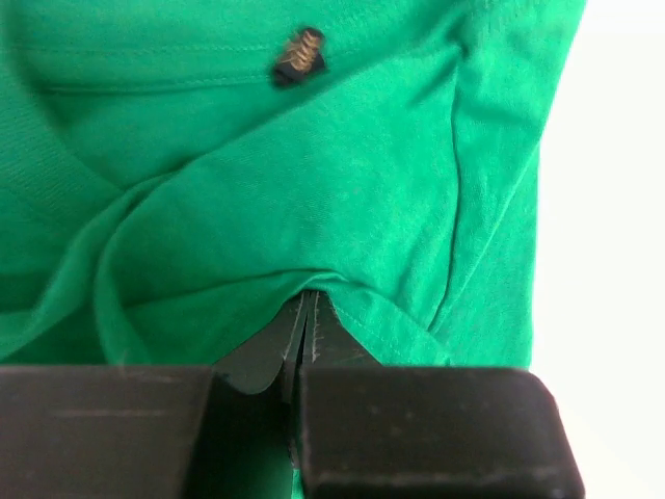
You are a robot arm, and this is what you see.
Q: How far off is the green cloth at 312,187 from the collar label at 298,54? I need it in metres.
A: About 0.041 metres
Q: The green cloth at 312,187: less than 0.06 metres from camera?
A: No
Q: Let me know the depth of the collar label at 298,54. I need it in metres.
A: About 0.127 metres
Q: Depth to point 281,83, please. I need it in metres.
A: About 0.129 metres
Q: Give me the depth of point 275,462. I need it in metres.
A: About 0.067 metres
